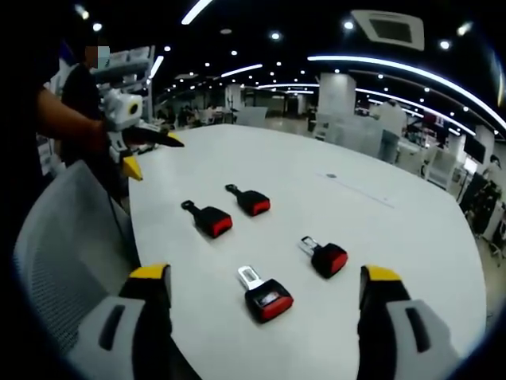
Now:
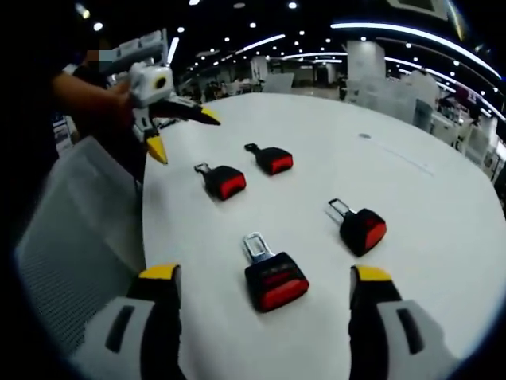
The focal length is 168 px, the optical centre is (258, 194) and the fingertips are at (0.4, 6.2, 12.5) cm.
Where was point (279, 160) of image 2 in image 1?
[259, 203]
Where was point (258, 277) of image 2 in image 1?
[256, 298]
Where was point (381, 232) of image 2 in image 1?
[343, 260]
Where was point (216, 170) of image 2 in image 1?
[204, 210]
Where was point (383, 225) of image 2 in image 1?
[345, 254]
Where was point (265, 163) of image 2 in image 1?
[246, 206]
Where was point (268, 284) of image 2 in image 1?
[265, 301]
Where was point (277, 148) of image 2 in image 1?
[256, 192]
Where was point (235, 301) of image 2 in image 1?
[238, 318]
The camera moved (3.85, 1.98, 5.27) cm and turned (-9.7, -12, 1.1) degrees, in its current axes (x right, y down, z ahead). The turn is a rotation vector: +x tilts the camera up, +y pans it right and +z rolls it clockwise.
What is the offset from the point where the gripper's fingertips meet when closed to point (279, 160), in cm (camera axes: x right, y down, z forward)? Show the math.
Match in image 1: (259, 203)
Lens distortion: small
Without the rotation = (259, 203) rotated by (9.7, 12, -1.1) degrees = (295, 174)
Disparity in x = 295 - 279 = 16 px
Pixels from centre = 295 - 258 = 37 px
Depth = (focal length * move right - pixels from centre * move ahead) / disparity = (168 * 3.85 - 37 * 5.27) / 16 = (646.8 - 194.99) / 16 = 451.81 / 16 = 28.2 cm
Right of the camera = (x - centre x) * depth / focal length = (279 - 258) * 28.2 / 168 = 3.5 cm
Down from the camera = (y - centre y) * depth / focal length = (160 - 194) * 28.2 / 168 = -5.7 cm
Offset = (right, down, depth) - fingertips = (3.5, -5.7, 28.2) - (0.4, 6.2, 12.5) = (3.1, -11.9, 15.7) cm
If I closed now, would that point be between the fingertips? no
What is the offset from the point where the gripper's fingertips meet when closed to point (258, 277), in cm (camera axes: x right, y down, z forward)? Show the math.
Match in image 1: (256, 298)
Lens distortion: noticeable, but triangulation still works here
Without the rotation = (256, 298) rotated by (9.7, 12, -1.1) degrees = (292, 263)
Disparity in x = 292 - 258 = 34 px
Pixels from centre = 292 - 258 = 34 px
Depth = (focal length * move right - pixels from centre * move ahead) / disparity = (168 * 3.85 - 34 * 5.27) / 34 = (646.8 - 179.18) / 34 = 467.62 / 34 = 13.8 cm
Right of the camera: about 0.0 cm
Down from the camera: about 7.5 cm
Offset = (right, down, depth) - fingertips = (0.0, 7.5, 13.8) - (0.4, 6.2, 12.5) = (-0.4, 1.3, 1.3) cm
If I closed now, would that point be between the fingertips? maybe
